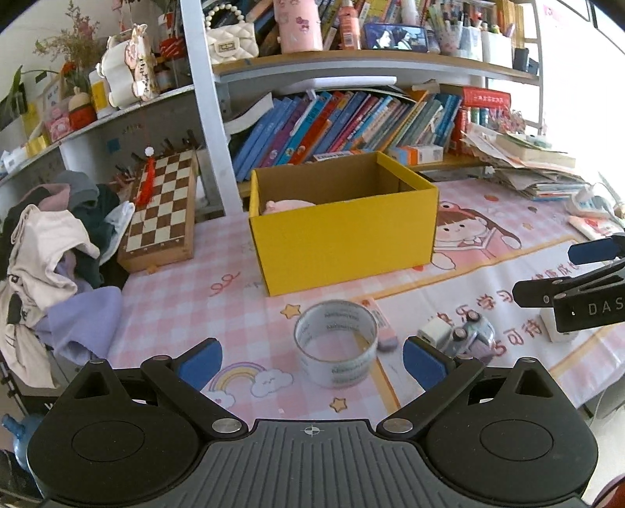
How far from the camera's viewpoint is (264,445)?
54 mm

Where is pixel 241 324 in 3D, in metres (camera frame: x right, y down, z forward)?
(-0.090, 0.067, 0.353)

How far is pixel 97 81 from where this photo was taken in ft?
1.357

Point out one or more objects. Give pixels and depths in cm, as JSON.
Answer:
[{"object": "tape", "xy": [336, 348], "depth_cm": 30.9}]

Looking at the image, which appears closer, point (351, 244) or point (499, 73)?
point (351, 244)

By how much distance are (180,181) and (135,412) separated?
56.8 centimetres

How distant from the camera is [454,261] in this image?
0.405 metres

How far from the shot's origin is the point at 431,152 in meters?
0.667

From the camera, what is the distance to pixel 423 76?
0.733 metres

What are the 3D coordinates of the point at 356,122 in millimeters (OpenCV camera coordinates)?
(105, -360, 643)

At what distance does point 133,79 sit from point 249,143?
0.318 m

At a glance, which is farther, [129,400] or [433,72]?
[433,72]

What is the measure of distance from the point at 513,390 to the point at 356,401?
0.209 metres

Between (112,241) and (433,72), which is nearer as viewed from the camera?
(112,241)

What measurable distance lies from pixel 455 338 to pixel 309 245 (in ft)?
0.645

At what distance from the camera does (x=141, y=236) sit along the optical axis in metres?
0.468

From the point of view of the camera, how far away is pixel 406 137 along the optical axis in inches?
27.04

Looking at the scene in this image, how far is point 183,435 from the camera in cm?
5.3
